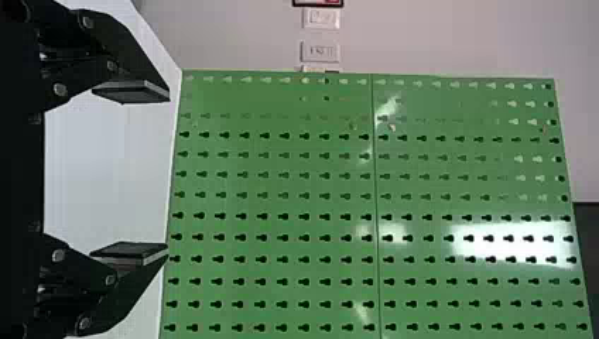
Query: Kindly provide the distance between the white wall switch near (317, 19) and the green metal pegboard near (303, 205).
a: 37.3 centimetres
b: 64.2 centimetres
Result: b
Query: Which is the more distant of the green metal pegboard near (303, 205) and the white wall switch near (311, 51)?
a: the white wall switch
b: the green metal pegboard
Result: a
